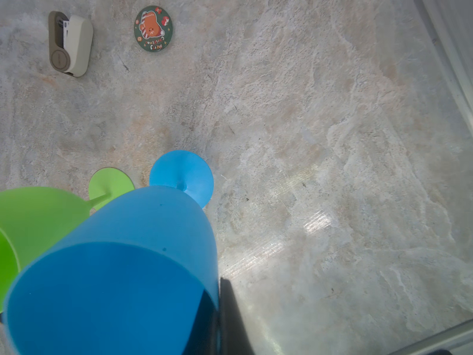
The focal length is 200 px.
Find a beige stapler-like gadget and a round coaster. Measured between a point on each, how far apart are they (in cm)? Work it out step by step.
Beige stapler-like gadget: pixel (70, 32), depth: about 24.1 cm
Round coaster: pixel (153, 22), depth: about 24.6 cm
Difference across the image: about 10.0 cm
Depth difference = 24.6 - 24.1 = 0.5 cm
Total distance = sqrt(difference across the image^2 + depth difference^2) = sqrt(10.0^2 + 0.5^2) = 10.0 cm
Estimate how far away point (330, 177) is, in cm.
26.6
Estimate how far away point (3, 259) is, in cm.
17.6
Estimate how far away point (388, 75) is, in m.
0.238
